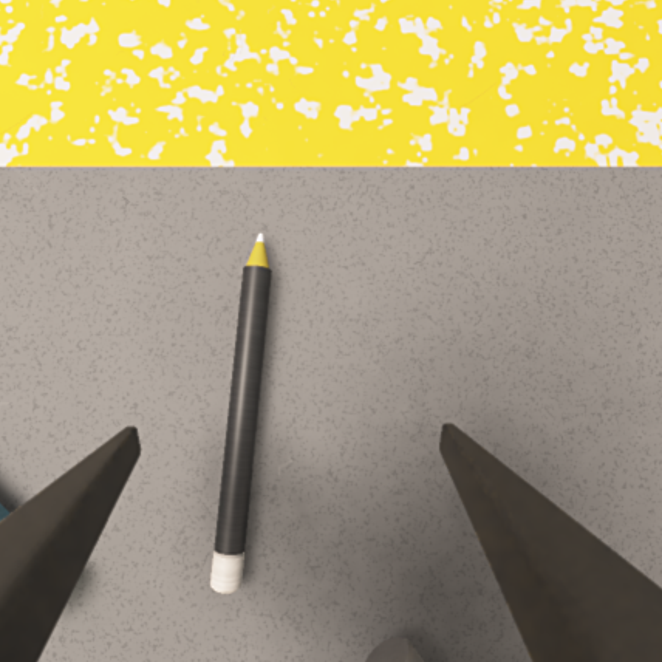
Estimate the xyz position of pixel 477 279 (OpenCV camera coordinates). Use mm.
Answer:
(48, -17, 150)

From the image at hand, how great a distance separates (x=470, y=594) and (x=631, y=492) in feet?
0.202

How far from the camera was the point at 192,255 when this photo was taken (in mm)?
140

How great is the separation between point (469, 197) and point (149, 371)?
0.398 ft

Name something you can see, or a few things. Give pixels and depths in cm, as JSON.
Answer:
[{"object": "pen", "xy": [242, 423], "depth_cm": 12.6}]

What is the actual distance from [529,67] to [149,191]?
0.140 m

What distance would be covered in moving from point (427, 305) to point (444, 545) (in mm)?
76

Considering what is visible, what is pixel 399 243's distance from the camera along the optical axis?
14.9 cm

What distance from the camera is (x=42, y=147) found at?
0.140 m

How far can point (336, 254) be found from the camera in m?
0.146

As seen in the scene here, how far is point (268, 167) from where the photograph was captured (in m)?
0.148

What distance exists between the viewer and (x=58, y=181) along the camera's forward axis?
0.139 m

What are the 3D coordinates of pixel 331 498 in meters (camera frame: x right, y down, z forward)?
(0.000, 0.053, 0.134)

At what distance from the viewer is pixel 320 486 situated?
0.134m

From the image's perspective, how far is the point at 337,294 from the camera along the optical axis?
0.472 feet
